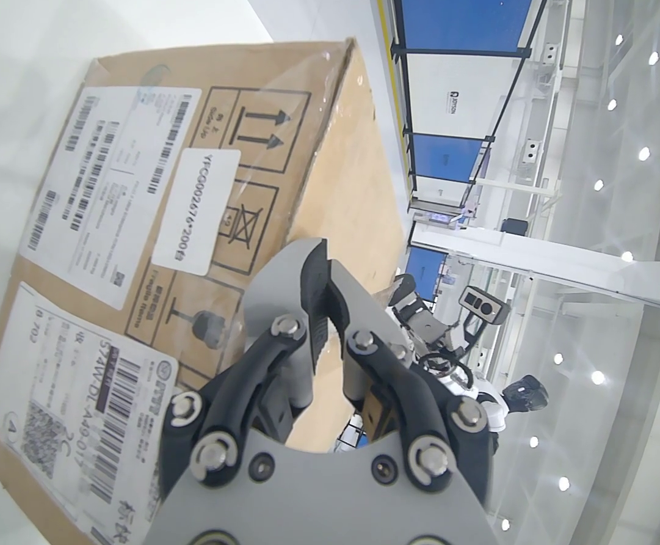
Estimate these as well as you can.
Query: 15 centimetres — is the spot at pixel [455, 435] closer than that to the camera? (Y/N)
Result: Y
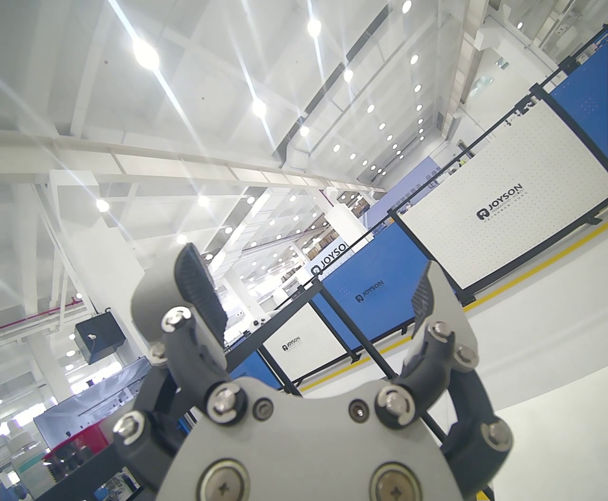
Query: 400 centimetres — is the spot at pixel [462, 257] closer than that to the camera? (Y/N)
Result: Y
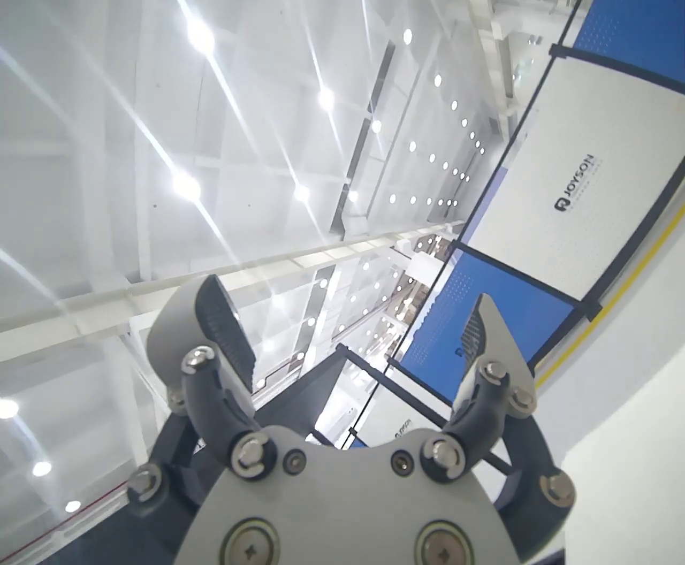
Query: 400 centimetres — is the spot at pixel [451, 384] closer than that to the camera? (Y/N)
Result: Y
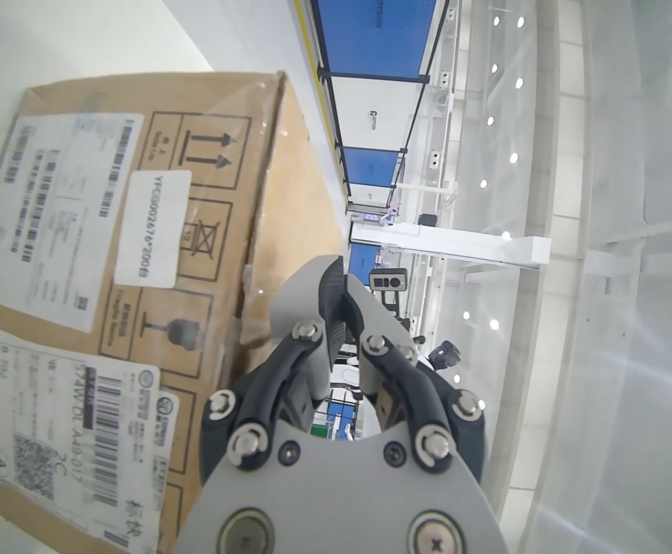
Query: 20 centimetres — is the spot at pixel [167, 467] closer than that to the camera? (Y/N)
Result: Y
